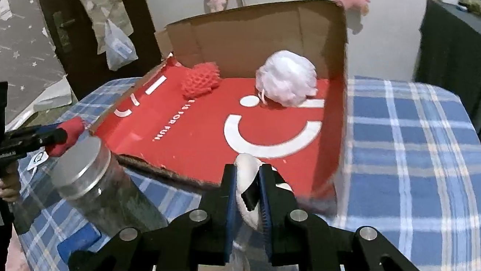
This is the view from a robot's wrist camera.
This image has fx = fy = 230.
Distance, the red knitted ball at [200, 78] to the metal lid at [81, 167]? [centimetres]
Approximately 30.6 cm.
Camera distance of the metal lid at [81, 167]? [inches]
It's about 4.8 in away.
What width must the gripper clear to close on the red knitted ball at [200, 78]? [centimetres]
7.6 cm or so.
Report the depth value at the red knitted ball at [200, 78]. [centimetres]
41.0 cm, roughly.
